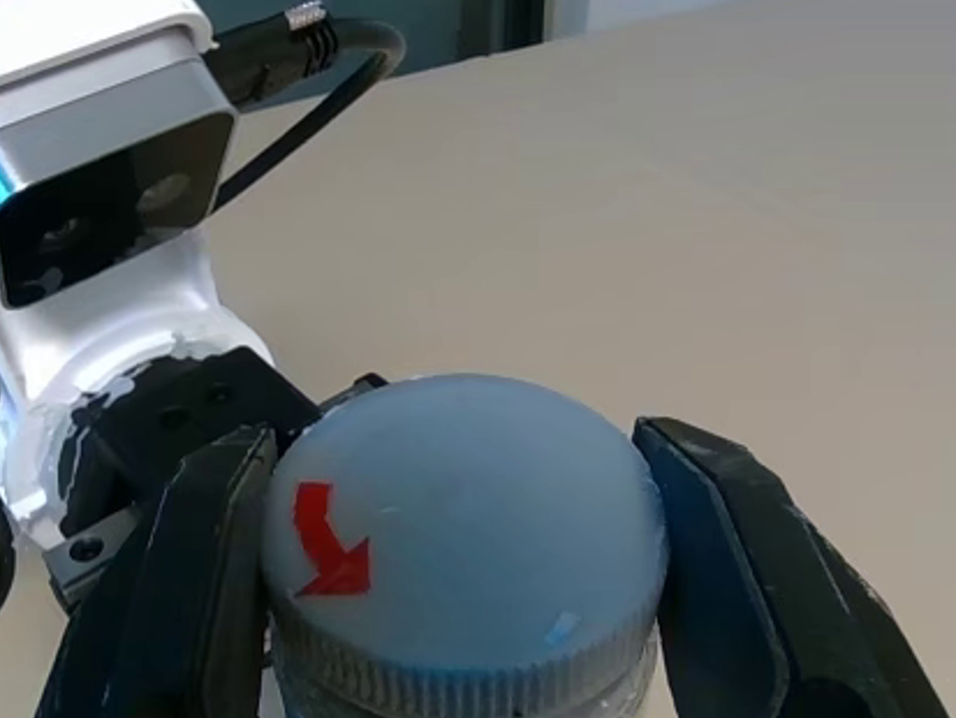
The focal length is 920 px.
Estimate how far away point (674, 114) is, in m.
0.771
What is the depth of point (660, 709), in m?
0.333
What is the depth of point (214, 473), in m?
0.107
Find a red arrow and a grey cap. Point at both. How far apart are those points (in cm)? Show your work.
Red arrow: pixel (341, 573), depth ≈ 10.8 cm
Grey cap: pixel (466, 540), depth ≈ 10.7 cm
Offset in the image plane ≈ 1.5 cm
Depth offset = 10.8 - 10.7 = 0.1 cm
Straight-line distance = sqrt(offset in the image plane^2 + depth offset^2) = sqrt(1.5^2 + 0.1^2) = 1.5 cm
